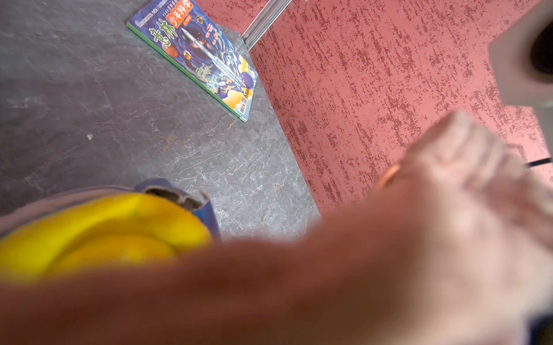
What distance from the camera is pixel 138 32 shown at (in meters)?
0.335

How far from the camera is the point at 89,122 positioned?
9.71 inches

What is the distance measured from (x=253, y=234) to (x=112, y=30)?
0.399m

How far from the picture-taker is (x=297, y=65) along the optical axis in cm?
60.5

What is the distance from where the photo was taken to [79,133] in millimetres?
236

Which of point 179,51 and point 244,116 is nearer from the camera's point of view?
point 179,51

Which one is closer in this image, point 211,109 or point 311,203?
point 211,109

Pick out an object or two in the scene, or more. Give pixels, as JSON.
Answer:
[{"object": "yellow decoration", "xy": [99, 233]}]

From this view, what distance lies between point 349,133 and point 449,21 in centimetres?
29.1

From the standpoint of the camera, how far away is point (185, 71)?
38.4cm

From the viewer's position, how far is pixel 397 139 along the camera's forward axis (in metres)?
0.501

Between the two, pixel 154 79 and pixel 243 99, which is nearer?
pixel 154 79

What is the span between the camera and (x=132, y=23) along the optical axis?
328 mm

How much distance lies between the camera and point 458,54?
1.351 ft

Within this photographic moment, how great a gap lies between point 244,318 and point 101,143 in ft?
0.943

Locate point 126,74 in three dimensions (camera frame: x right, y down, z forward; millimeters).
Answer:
(-230, -140, 302)

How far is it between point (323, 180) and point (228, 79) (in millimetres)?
395

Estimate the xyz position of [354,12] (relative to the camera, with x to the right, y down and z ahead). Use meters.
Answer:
(0.205, -0.380, 0.496)
